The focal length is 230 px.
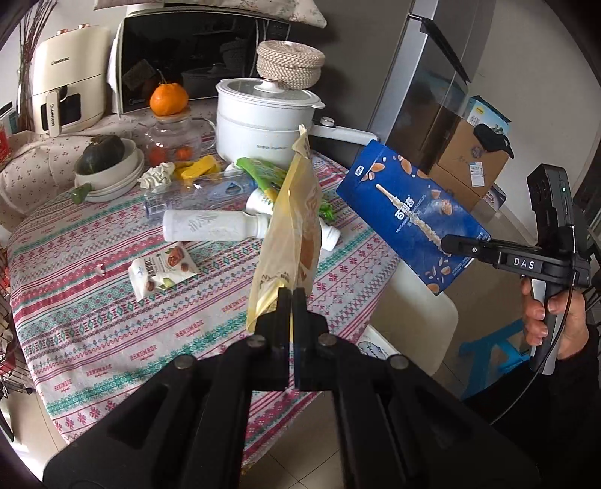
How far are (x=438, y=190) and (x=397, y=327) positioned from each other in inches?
17.24

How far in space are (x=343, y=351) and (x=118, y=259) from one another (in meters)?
0.352

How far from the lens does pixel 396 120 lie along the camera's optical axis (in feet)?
1.743

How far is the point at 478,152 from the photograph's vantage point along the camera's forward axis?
0.808 metres

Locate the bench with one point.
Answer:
(94,301)

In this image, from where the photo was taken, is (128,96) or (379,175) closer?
(379,175)

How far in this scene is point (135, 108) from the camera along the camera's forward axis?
1.238 feet

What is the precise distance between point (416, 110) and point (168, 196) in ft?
2.350

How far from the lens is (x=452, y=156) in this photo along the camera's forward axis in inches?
35.72

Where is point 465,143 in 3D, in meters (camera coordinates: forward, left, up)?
(0.832, -0.866, 0.460)

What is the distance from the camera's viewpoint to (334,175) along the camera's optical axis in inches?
22.10

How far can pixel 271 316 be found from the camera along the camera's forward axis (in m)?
0.100

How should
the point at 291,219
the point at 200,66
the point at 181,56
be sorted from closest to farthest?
the point at 291,219, the point at 181,56, the point at 200,66

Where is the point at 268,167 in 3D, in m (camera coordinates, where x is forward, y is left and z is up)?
(0.431, 0.042, 0.132)

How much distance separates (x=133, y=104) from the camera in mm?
369

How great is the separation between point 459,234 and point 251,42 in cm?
61.9

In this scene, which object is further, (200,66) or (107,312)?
(200,66)

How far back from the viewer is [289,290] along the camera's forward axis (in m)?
0.123

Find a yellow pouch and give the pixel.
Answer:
(293,230)
